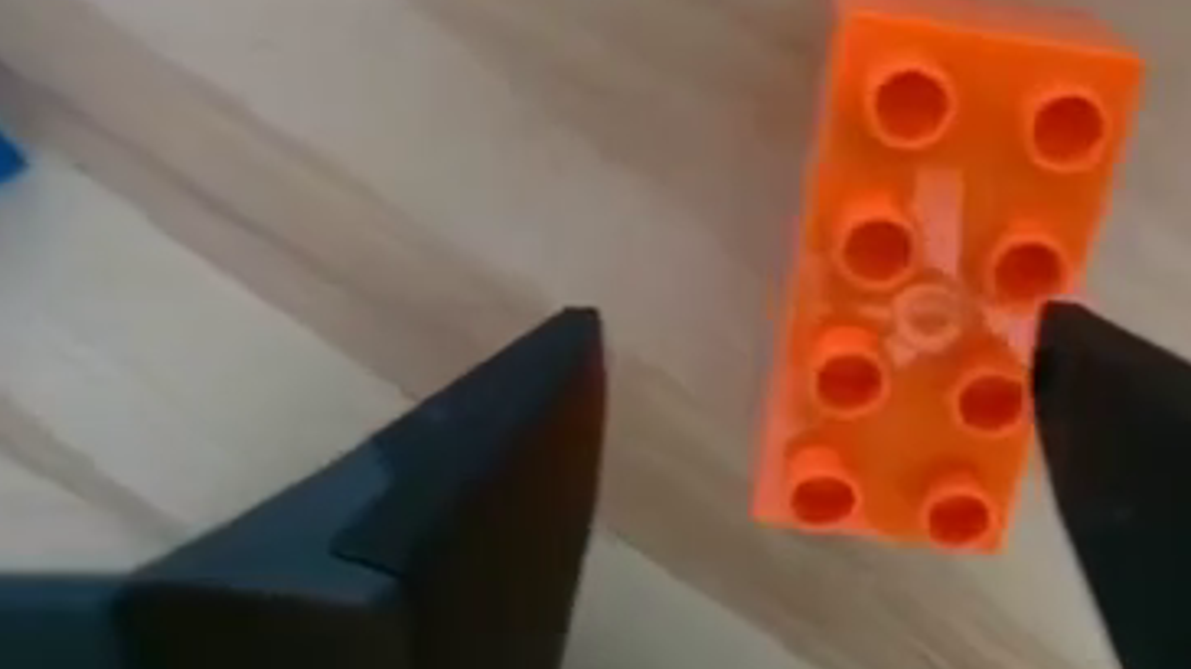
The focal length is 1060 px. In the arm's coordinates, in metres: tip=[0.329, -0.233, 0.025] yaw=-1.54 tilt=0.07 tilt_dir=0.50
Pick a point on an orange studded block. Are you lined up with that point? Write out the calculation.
Orange studded block: pixel (944, 292)
Where the gripper would land: (819, 308)
Error right in the picture ≈ 0.014 m
Error up in the picture ≈ 0.002 m
Picture right, in the arm's axes = (cos(yaw), sin(yaw)) = (cos(-1.54), sin(-1.54)) = (0.031, -1.000)
Picture up, in the arm's axes = (-sin(yaw), cos(yaw)) = (1.000, 0.031)
Move = error right * picture right + error up * picture up = 0.014 * (0.031, -1.000) + 0.002 * (1.000, 0.031) = (0.002, -0.014) m
Goal = tip + move = (0.329, -0.233) + (0.002, -0.014) = (0.331, -0.247) m
Length of the move = sqrt(0.002^2 + (-0.014)^2) = 0.014 m
Lined up (within 0.02 m)? 0.014 < 0.02, so yes
